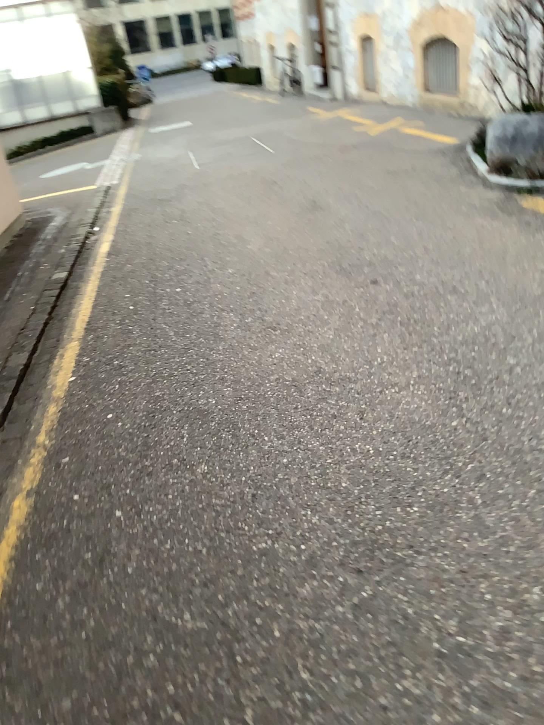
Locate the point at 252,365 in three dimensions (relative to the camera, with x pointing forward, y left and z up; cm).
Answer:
(293, 9, -5)

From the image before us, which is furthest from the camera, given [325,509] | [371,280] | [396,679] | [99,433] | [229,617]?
[371,280]

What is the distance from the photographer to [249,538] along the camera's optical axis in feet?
6.15

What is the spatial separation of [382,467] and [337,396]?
521mm

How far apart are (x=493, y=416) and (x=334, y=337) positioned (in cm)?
103

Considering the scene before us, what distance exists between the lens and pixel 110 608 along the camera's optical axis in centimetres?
173

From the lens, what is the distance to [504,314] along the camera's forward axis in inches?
114

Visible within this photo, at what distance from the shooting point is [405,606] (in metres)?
1.55

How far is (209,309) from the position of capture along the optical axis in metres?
3.71

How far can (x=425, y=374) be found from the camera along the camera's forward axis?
2.56m

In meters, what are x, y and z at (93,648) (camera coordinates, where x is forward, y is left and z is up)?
(1.62, 0.48, -0.79)

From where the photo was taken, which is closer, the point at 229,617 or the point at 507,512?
the point at 229,617

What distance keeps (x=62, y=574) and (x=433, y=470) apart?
1244mm

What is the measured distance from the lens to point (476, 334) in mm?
2777

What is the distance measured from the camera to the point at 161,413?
2.67m

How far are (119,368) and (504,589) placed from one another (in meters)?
2.23

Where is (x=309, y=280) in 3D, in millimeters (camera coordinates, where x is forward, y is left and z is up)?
(3828, -244, 475)

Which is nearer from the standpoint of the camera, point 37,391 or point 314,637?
point 314,637

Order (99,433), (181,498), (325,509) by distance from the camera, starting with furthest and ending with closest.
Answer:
(99,433), (181,498), (325,509)

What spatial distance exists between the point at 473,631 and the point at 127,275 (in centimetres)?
380

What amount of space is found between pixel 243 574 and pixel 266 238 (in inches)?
134

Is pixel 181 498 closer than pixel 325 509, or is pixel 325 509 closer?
pixel 325 509

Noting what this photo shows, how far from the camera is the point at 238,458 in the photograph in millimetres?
2266
